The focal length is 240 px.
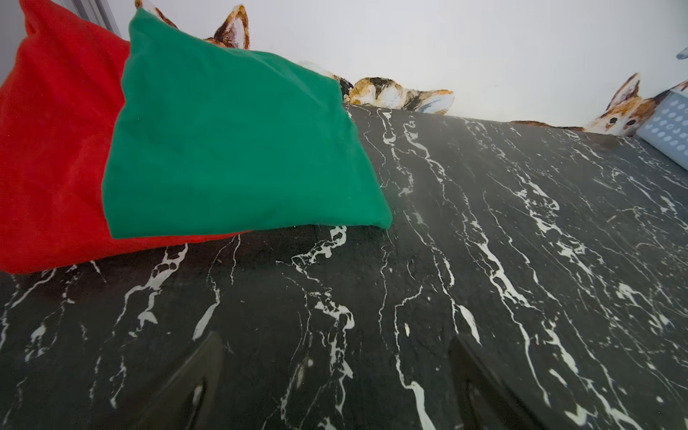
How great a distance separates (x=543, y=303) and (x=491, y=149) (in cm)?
23.7

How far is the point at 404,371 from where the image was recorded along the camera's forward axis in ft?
0.52

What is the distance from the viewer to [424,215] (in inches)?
10.04

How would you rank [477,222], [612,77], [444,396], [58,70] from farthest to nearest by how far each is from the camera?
[612,77], [477,222], [58,70], [444,396]

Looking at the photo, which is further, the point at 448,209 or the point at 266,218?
the point at 448,209

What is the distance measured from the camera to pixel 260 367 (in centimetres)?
14.7

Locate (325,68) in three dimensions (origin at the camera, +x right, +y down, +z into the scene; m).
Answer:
(-0.019, -0.213, 0.388)

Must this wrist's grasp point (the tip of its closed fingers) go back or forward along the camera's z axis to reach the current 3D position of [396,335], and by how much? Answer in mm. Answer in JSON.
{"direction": "forward", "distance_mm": 75}

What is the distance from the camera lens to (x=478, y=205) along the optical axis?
278 mm

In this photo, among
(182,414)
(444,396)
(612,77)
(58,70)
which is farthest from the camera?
(612,77)

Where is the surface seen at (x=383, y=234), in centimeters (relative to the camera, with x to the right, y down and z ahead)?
(4.4, 2.2, 22.9)

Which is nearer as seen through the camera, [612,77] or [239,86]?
[239,86]

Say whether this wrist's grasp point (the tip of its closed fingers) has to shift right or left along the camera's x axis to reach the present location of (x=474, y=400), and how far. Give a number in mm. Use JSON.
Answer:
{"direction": "right", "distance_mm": 47}

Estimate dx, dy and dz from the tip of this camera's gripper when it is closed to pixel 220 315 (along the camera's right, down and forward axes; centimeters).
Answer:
(-7.9, 1.6, 6.7)

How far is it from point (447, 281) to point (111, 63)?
13.38 inches

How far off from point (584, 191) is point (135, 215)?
503 millimetres

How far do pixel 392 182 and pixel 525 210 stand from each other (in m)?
0.16

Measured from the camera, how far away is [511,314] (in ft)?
0.64

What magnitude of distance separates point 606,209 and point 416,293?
315 millimetres

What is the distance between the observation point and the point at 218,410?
0.430ft

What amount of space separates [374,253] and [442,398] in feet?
0.34

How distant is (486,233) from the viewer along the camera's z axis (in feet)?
0.82

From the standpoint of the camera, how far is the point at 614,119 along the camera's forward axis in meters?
0.48

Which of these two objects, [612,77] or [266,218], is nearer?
[266,218]

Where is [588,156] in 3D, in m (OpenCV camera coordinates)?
(0.425, -0.085, 0.405)

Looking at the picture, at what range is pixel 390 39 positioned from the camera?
0.37 metres

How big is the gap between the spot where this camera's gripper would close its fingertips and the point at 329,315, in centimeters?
8.1
